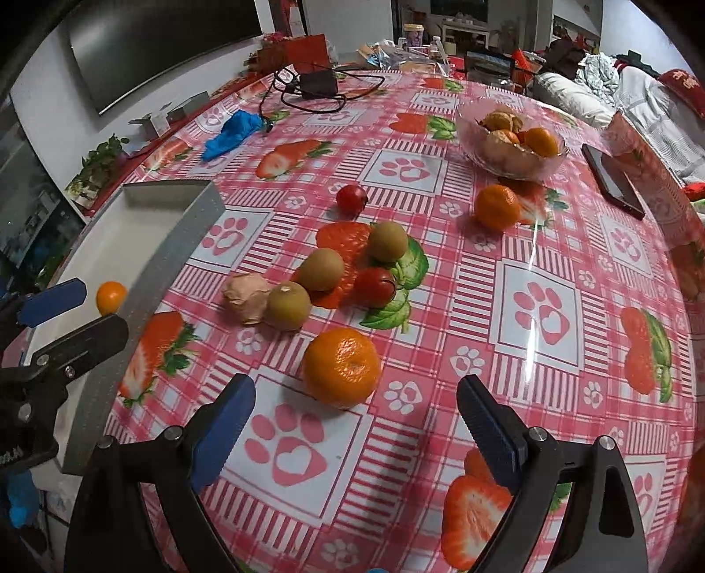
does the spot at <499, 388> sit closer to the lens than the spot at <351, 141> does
yes

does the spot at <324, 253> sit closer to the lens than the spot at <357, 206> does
yes

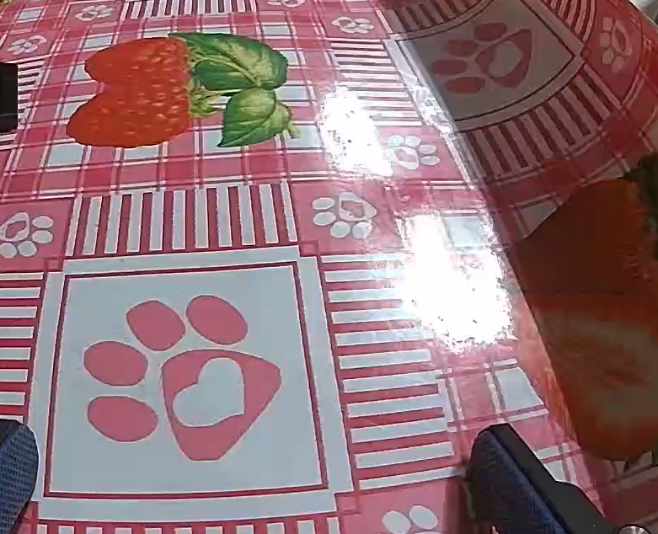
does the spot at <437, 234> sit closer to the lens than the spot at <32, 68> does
yes

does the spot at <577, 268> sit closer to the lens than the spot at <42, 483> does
no

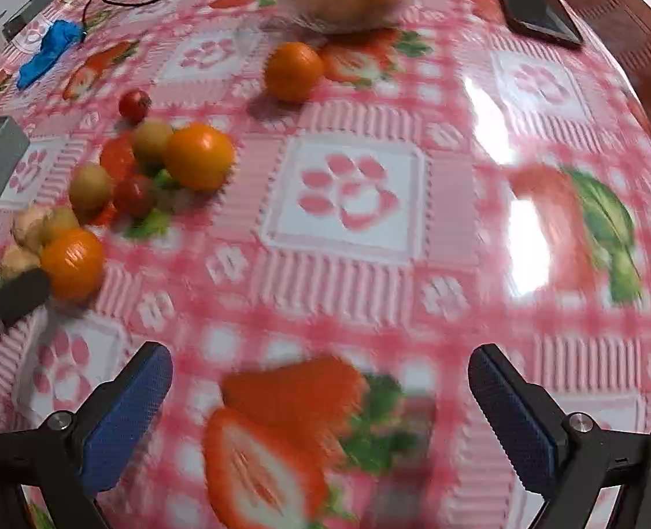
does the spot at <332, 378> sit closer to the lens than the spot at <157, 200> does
yes

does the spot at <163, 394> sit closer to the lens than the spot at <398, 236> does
yes

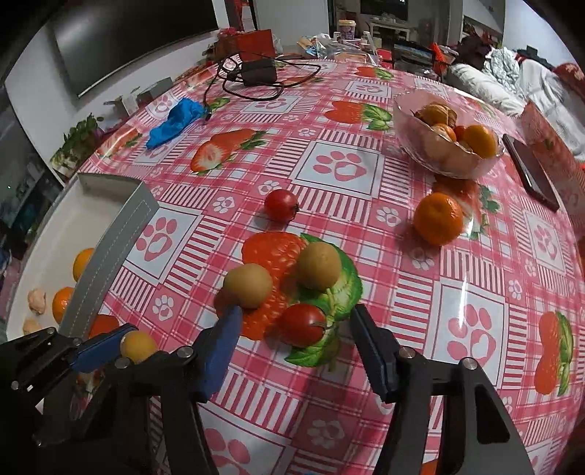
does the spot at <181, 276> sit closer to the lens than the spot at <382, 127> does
yes

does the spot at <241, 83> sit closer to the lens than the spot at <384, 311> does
no

